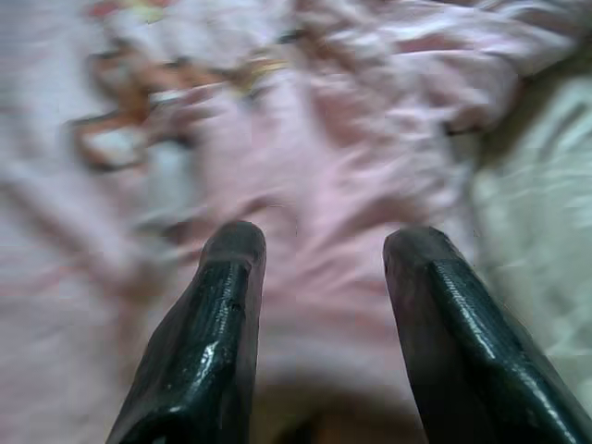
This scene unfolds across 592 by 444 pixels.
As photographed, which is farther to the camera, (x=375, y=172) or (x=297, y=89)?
(x=297, y=89)

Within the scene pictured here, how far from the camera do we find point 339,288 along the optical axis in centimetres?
13.6

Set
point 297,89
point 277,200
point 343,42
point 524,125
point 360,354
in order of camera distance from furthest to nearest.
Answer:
1. point 524,125
2. point 343,42
3. point 297,89
4. point 277,200
5. point 360,354

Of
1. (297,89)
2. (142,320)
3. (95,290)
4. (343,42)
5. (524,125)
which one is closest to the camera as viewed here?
(142,320)

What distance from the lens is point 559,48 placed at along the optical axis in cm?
35.7

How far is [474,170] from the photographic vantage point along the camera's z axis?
0.278m

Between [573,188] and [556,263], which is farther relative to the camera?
[573,188]

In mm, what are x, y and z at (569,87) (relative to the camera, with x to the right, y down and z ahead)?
(273, -136, 371)

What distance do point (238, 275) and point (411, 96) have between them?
0.224 metres

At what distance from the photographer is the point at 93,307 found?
8.22 inches

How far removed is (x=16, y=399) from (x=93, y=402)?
0.038 meters

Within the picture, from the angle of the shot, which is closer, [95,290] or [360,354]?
[360,354]

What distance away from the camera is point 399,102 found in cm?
24.7

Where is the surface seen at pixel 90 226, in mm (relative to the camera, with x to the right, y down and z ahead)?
(-134, 2, 239)

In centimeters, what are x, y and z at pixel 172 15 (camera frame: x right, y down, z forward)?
(-14.3, -23.6, 42.0)

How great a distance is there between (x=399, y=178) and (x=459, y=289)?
13.8 centimetres

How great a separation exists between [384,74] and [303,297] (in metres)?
0.190

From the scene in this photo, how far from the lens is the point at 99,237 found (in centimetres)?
23.3

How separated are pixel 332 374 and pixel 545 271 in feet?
0.656

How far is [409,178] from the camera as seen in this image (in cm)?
20.1

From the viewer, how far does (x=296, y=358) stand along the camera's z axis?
123mm

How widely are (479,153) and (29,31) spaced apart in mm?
428

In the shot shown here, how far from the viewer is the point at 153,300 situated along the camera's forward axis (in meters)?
0.183
